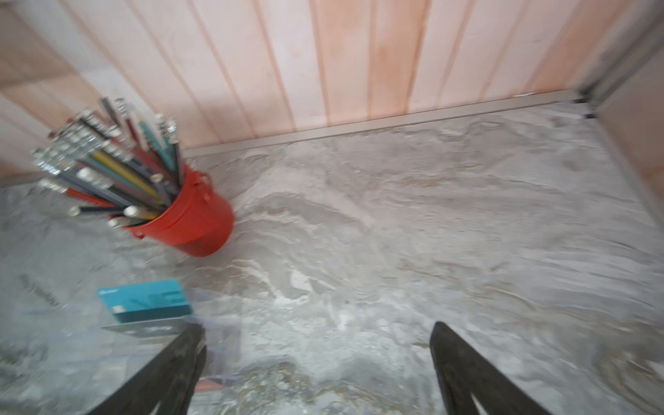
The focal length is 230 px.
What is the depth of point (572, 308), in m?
0.245
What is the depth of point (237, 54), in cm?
32.2
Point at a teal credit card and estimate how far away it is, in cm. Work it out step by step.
Position in the image: (155, 300)
Edge pixels: (142, 283), (147, 320)
Size in the image = √((147 − 142)² + (320 − 283)²) = 37 px
Real size ≈ 3.7 cm
Depth = focal length × real size / size in the image = 230 × 3.7 / 37 = 23.0 cm
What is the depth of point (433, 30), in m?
0.304
